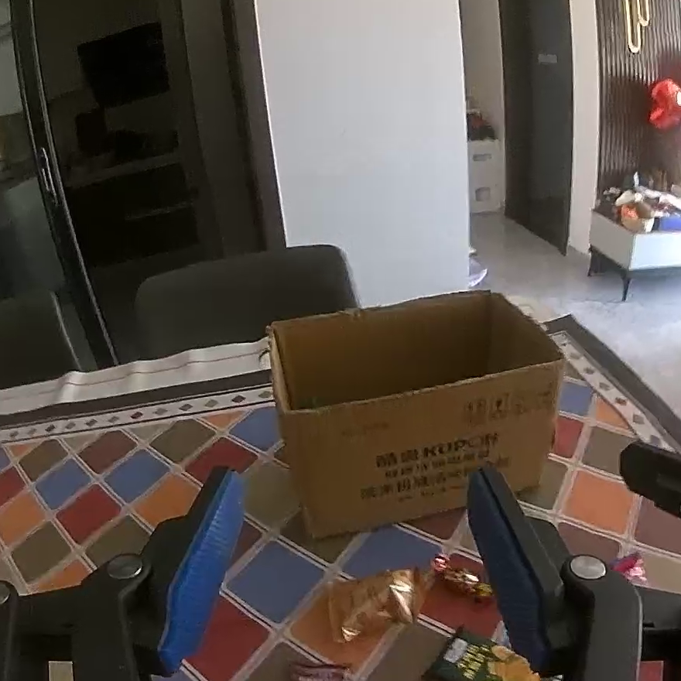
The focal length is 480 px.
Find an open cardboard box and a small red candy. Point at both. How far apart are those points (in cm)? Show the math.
Open cardboard box: at (415, 423), depth ~ 35.1 cm
Small red candy: at (461, 580), depth ~ 34.4 cm
Difference across the image ~ 13.5 cm
Depth difference = 35.1 - 34.4 = 0.7 cm
Total distance = sqrt(difference across the image**2 + depth difference**2) = sqrt(13.5**2 + 0.7**2) = 13.5 cm
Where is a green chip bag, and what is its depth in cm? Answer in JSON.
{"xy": [484, 675], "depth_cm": 27.6}
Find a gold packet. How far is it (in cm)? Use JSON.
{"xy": [372, 602], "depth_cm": 31.6}
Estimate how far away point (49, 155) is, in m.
1.205
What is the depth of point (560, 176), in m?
2.843
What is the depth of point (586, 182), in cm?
235.7
